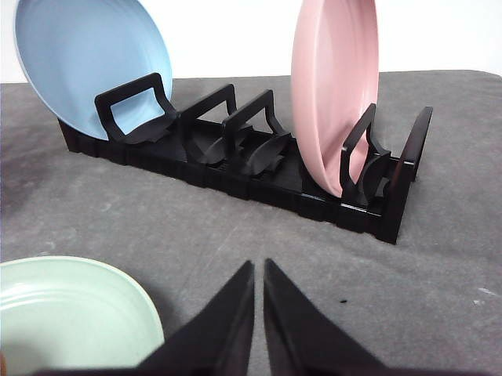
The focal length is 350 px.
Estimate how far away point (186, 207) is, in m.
0.348
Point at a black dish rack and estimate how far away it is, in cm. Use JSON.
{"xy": [259, 168], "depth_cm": 36.8}
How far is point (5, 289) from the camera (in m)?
0.249
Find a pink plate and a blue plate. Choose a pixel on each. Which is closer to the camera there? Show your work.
Pink plate: pixel (333, 87), depth ≈ 34.8 cm
Blue plate: pixel (82, 67), depth ≈ 42.3 cm
Comparison: 34.8 < 42.3
Closer to the camera: pink plate
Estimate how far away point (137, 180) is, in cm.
39.0
